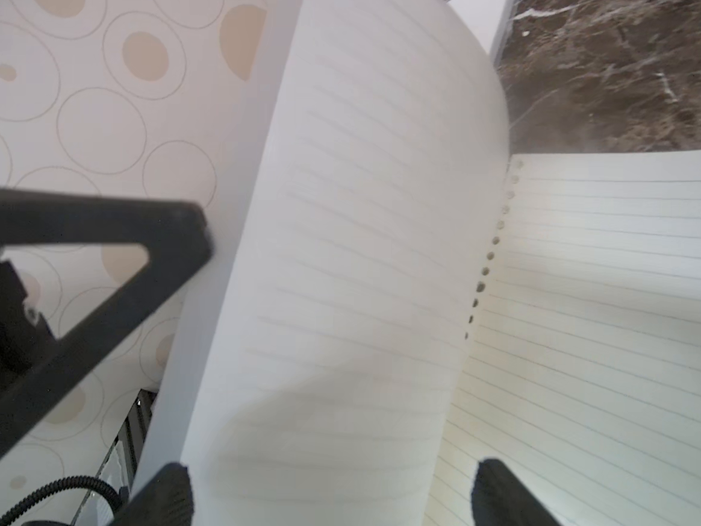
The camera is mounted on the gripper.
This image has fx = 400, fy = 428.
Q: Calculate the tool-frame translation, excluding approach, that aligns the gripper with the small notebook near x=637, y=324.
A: 13.5 centimetres to the right / 2.0 centimetres down.
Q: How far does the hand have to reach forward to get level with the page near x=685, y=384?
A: 5.9 centimetres.
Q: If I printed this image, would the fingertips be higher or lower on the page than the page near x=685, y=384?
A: Lower.
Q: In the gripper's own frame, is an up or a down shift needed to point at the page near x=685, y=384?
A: Down.
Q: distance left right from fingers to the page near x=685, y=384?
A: 13.9 centimetres to the right.
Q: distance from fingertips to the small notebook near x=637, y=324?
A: 16.2 centimetres.
